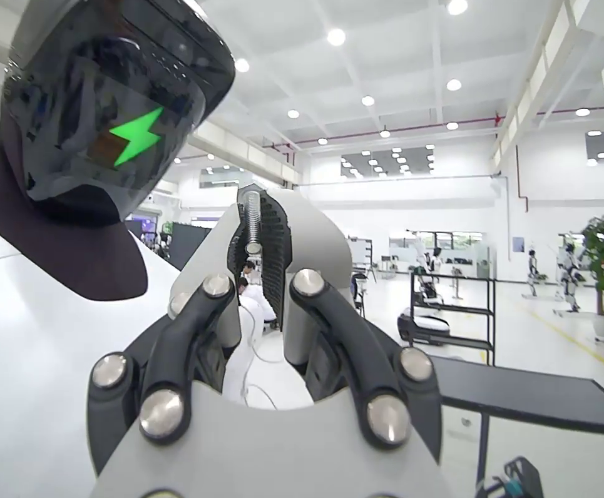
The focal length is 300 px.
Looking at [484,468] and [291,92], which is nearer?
[484,468]

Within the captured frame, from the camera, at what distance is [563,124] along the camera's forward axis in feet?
19.635

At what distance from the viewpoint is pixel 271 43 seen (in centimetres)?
441.9

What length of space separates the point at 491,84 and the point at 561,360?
455.4 cm

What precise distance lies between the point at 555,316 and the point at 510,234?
6.362 feet

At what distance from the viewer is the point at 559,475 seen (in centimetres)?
76.1

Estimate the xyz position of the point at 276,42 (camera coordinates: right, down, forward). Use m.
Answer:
(-0.433, -3.294, 4.396)

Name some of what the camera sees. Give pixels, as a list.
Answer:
- thin threaded bolt (252, 220)

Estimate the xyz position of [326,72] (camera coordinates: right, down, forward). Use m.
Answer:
(0.398, -3.179, 5.109)

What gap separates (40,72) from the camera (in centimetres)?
17.9

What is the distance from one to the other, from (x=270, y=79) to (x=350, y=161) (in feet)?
9.966

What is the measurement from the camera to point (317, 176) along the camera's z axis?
7727mm

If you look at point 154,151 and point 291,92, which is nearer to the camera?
point 154,151

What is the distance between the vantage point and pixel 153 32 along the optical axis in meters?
0.198

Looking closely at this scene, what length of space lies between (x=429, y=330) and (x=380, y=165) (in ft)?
16.241

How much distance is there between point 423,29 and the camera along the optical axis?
13.489 feet

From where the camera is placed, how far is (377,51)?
15.043ft

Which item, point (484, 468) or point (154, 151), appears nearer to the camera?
point (154, 151)
